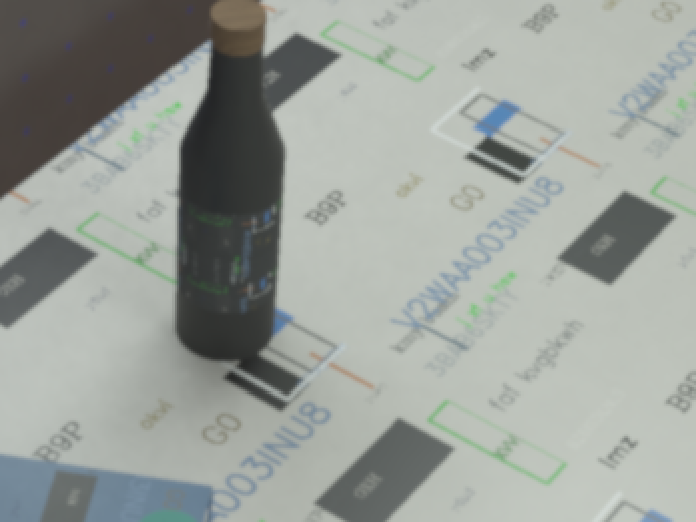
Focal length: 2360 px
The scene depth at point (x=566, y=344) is 1.4 m.
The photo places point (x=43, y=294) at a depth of 1.4 m.
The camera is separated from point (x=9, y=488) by 1.3 m.
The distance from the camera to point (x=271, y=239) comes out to 1.3 m.
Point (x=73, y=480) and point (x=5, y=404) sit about 0.1 m from each other.
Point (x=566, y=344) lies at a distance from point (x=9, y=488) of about 0.4 m.
